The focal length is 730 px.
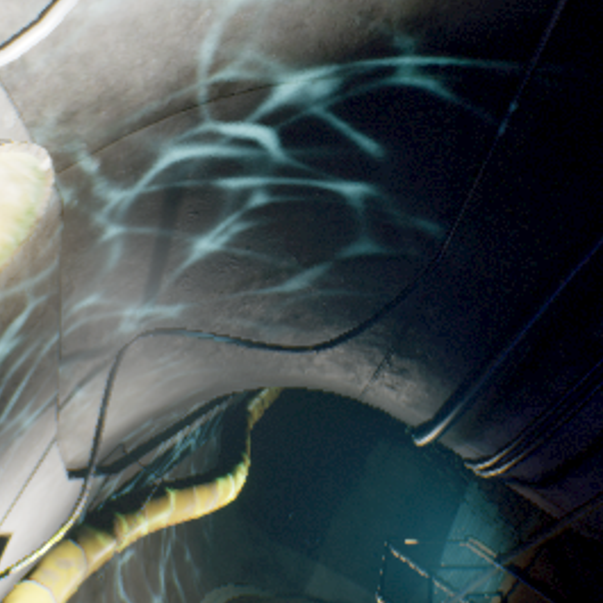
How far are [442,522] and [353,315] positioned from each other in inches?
479

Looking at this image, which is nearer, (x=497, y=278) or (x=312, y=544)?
(x=497, y=278)

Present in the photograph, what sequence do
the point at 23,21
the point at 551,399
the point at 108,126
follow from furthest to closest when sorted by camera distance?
the point at 551,399 > the point at 108,126 > the point at 23,21

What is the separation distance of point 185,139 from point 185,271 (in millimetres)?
1240

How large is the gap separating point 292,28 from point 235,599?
10.3 m

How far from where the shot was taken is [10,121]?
2.44 metres

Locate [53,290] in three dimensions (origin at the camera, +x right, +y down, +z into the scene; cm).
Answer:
(-116, -9, 359)

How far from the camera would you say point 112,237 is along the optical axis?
381cm

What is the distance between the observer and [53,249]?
331 cm

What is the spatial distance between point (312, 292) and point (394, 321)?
623 millimetres

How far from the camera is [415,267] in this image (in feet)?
15.4

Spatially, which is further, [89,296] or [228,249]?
[228,249]

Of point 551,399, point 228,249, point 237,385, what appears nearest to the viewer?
point 228,249

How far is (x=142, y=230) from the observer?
3.92 meters

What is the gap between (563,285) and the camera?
4.15 meters

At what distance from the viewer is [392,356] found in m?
5.49

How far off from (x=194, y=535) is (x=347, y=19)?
395 inches

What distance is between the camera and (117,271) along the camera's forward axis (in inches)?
163

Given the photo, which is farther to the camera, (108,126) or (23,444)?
(23,444)

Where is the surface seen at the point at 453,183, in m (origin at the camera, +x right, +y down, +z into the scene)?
(0.86, -0.67, 3.98)

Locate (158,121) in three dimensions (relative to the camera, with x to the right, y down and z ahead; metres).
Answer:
(-0.64, -0.81, 3.22)

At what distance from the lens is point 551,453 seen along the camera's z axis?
5467mm

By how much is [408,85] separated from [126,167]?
140 cm
